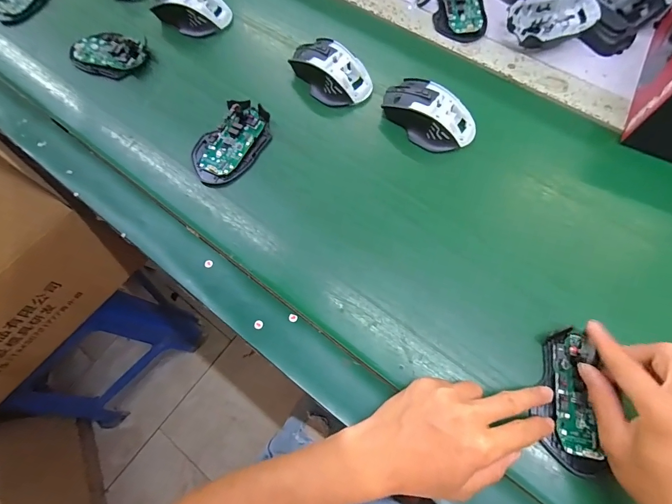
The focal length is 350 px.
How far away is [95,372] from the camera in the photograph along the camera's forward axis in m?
1.01

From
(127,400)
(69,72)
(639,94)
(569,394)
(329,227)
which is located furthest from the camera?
(127,400)

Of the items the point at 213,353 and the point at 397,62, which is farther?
the point at 213,353

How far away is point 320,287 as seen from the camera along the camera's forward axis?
36.4 centimetres

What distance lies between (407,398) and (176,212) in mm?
313

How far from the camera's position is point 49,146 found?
439 mm

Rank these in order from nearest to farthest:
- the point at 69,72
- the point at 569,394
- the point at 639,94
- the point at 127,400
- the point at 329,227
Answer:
the point at 569,394 → the point at 329,227 → the point at 639,94 → the point at 69,72 → the point at 127,400

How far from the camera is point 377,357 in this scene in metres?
0.33

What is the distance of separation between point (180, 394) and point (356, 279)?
0.88 metres

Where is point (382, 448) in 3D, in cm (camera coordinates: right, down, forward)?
(3.6, 15.0, 26.9)

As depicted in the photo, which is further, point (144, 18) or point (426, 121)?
point (144, 18)

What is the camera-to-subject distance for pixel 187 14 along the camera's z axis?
489mm

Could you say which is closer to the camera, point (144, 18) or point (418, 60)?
point (418, 60)

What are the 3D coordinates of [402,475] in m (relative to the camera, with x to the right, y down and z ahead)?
(0.049, 0.165, 0.260)

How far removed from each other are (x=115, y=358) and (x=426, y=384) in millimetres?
1071

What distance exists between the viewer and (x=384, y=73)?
0.47 metres

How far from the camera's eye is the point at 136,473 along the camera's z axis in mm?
940

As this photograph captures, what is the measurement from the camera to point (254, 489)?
28.9 centimetres

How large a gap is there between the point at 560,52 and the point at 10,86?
2.404 feet

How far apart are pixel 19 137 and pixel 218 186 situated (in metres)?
0.27

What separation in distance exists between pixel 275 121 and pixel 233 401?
0.86 metres

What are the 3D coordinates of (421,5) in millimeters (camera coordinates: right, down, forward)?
(124, -357, 511)

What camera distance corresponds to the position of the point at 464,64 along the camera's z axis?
46.5cm
